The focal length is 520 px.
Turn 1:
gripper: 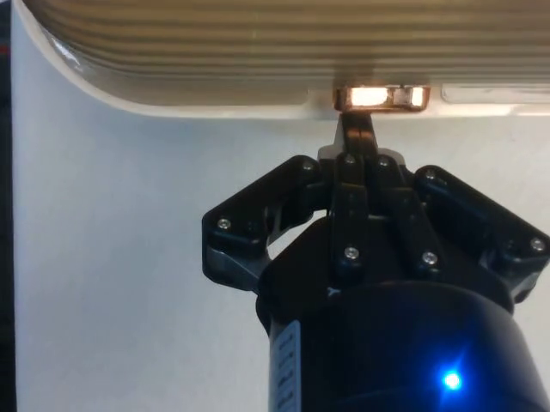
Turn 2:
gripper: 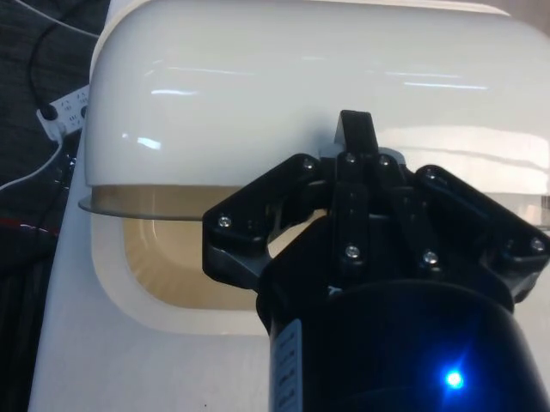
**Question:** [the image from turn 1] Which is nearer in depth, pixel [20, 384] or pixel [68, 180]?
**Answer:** pixel [68, 180]

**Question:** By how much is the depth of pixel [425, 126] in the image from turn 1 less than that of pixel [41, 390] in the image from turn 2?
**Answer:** 134 mm

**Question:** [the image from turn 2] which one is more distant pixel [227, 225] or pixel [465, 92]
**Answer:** pixel [465, 92]

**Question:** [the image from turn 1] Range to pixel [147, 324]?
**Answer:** 489 mm

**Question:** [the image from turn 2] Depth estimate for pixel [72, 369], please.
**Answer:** 547 mm

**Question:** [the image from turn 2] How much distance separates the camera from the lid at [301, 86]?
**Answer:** 276 mm

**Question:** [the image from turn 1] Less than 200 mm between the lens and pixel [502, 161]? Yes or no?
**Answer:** no

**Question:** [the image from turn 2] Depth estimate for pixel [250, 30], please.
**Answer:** 280 mm

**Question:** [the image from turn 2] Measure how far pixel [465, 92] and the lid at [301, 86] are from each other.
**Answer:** 91 mm

